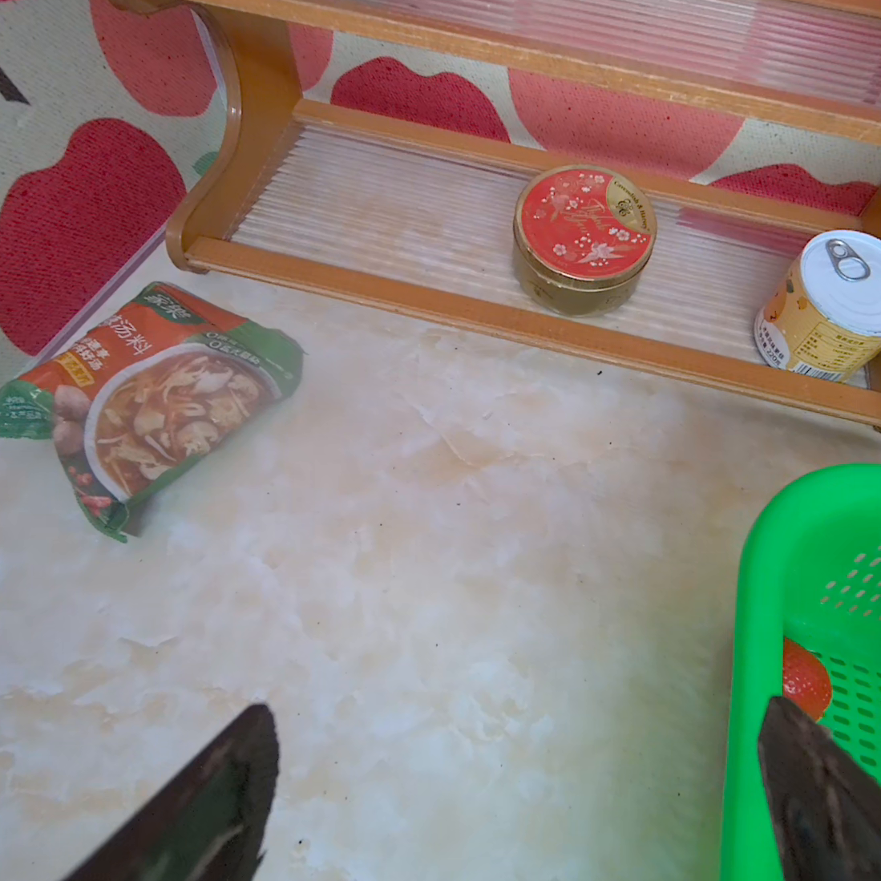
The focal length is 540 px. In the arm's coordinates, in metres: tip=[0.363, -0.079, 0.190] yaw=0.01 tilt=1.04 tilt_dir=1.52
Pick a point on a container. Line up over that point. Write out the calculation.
Container: pixel (587, 228)
Where the gripper would land: (473, 766)
Error right in the picture ~ 0.067 m
Error up in the picture ~ 0.292 m
Picture right, in the arm's axes = (cos(yaw), sin(yaw)) = (cos(0.01), sin(0.01)) = (1.000, 0.010)
Picture up, in the arm's axes = (-sin(yaw), cos(yaw)) = (-0.010, 1.000)
Move = error right * picture right + error up * picture up = 0.067 * (1.000, 0.010) + 0.292 * (-0.010, 1.000) = (0.064, 0.293) m
Target = tip + move = (0.363, -0.079) + (0.064, 0.293) = (0.427, 0.214) m
Distance to move = sqrt(0.064**2 + 0.293**2) = 0.300 m
Lined up already (within 0.02 m)? 0.300 >= 0.02, so no
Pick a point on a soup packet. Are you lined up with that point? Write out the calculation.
Soup packet: pixel (175, 372)
Where the gripper would land: (473, 766)
Error right in the picture ~ -0.179 m
Error up in the picture ~ 0.184 m
Picture right, in the arm's axes = (cos(yaw), sin(yaw)) = (cos(0.01), sin(0.01)) = (1.000, 0.010)
Picture up, in the arm's axes = (-sin(yaw), cos(yaw)) = (-0.010, 1.000)
Move = error right * picture right + error up * picture up = -0.179 * (1.000, 0.010) + 0.184 * (-0.010, 1.000) = (-0.181, 0.182) m
Target = tip + move = (0.363, -0.079) + (-0.181, 0.182) = (0.182, 0.103) m
Distance to move = sqrt((-0.181)**2 + 0.182**2) = 0.257 m
Lined up (within 0.02 m)? 0.257 >= 0.02, so no
